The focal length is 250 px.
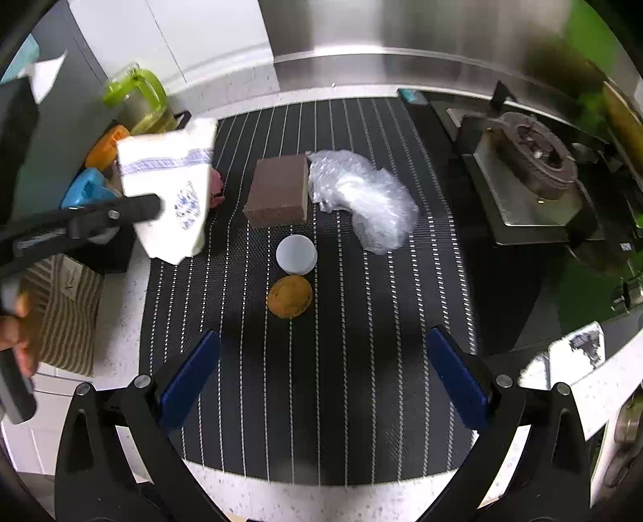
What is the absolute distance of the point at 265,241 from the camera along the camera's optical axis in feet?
0.70

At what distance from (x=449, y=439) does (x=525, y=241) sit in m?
0.18

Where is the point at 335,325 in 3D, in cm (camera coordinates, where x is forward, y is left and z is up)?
(18.0, -1.0, -4.8)

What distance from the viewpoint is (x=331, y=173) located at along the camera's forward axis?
19.4 cm

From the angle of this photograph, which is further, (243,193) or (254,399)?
(243,193)

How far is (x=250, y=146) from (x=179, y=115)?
212mm

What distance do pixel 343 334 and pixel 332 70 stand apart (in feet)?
1.18

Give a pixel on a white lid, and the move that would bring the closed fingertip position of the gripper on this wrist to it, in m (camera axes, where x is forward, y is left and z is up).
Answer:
(296, 254), offset (0.063, 0.020, 0.041)

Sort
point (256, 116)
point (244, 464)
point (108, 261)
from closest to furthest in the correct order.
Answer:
1. point (244, 464)
2. point (108, 261)
3. point (256, 116)

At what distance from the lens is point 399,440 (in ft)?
0.46

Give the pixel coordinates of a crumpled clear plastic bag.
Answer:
(362, 197)

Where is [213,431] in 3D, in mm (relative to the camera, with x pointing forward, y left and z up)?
(154, 89, -141)

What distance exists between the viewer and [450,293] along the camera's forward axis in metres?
0.18

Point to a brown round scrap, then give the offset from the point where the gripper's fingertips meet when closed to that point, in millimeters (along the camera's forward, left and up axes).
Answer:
[289,296], offset (50, 24, 10)

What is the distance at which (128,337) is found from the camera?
0.19 m

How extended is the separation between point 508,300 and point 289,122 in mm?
315

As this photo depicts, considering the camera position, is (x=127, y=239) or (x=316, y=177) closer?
(x=316, y=177)

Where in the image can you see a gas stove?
[535, 177]

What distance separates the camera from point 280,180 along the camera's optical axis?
0.20 metres

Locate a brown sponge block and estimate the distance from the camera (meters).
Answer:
(277, 190), 0.199 meters

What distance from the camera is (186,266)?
0.22m

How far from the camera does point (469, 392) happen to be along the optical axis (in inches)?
2.58
